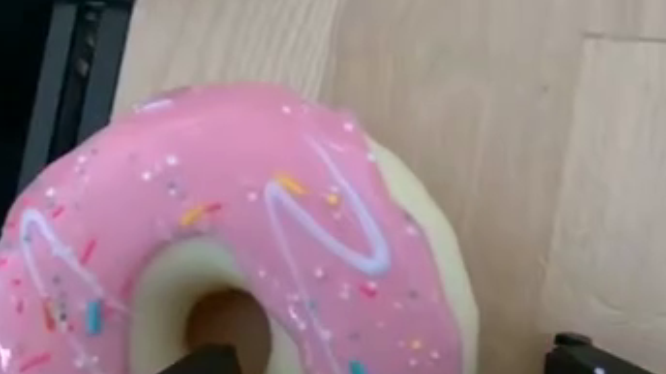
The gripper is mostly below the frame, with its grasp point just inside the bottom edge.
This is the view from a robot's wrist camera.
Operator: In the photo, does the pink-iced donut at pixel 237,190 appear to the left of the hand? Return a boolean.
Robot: True
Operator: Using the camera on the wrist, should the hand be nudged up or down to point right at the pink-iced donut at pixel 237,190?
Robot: Up
